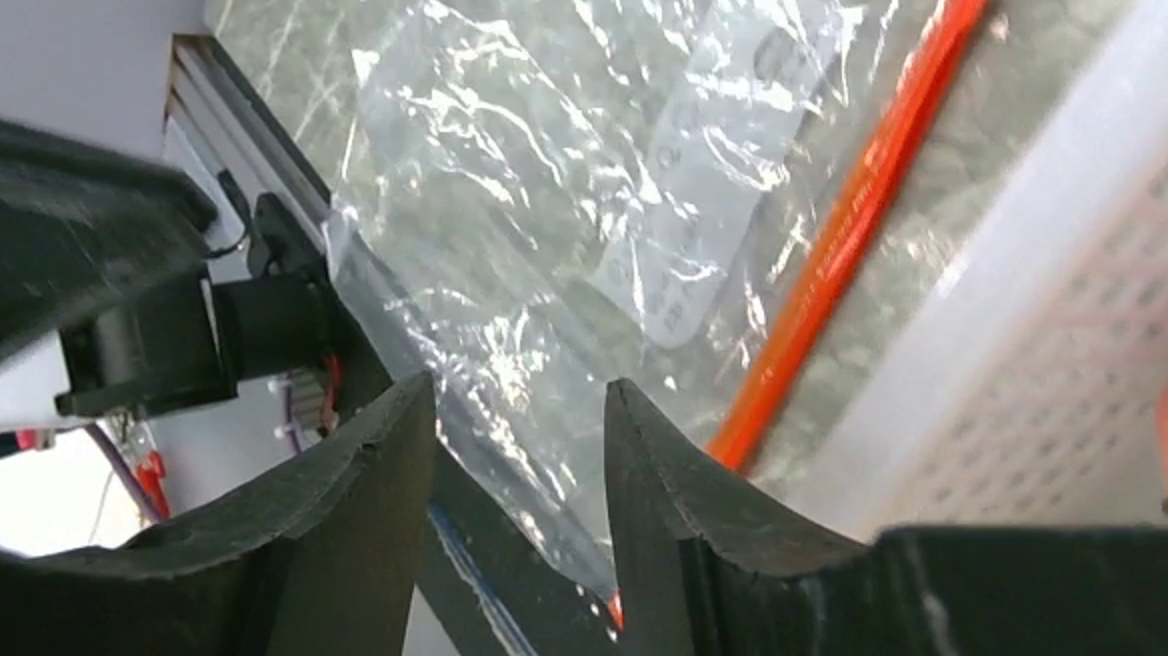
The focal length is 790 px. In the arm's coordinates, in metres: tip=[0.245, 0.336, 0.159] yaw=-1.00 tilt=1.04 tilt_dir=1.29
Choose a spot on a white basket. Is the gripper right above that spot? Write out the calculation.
White basket: at (1005, 411)
Going straight down, the gripper lands at: (878, 303)
Error right in the image ≈ 0.065 m
Error up in the image ≈ -0.001 m
Image right, in the arm's axes = (cos(yaw), sin(yaw)) = (cos(-1.00), sin(-1.00)) = (0.540, -0.841)
Image up, in the arm's axes = (-sin(yaw), cos(yaw)) = (0.841, 0.540)
Move = error right × image right + error up × image up = 0.065 × (0.540, -0.841) + (-0.001) × (0.841, 0.540) = (0.034, -0.055) m
Target = tip + move = (0.245, 0.336) + (0.034, -0.055) = (0.279, 0.281) m
Length of the move = √(0.034² + (-0.055)²) = 0.065 m
Lined up (within 0.02 m)? 0.065 ≥ 0.02, so no
